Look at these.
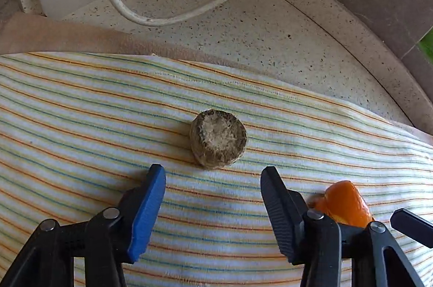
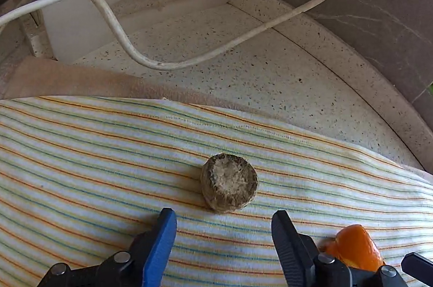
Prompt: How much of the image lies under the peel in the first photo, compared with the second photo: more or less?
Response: more

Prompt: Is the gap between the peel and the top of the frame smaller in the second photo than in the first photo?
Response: no

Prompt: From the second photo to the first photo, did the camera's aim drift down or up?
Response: down

